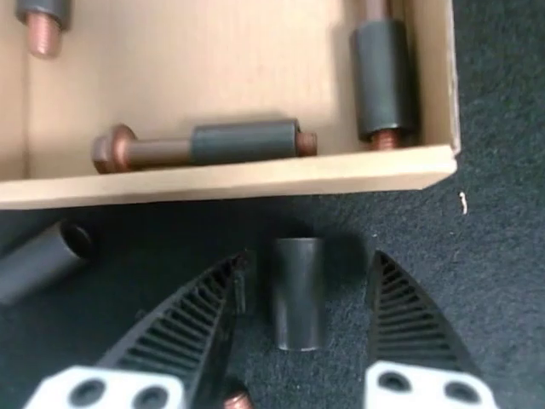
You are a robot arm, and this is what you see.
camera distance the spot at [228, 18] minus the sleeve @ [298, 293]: 0.027 metres
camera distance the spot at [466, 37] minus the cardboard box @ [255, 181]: 0.041 metres
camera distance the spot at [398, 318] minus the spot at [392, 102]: -0.032 metres
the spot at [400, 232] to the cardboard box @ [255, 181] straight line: 0.067 metres
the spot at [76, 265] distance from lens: 0.147 metres
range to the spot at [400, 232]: 0.141 metres
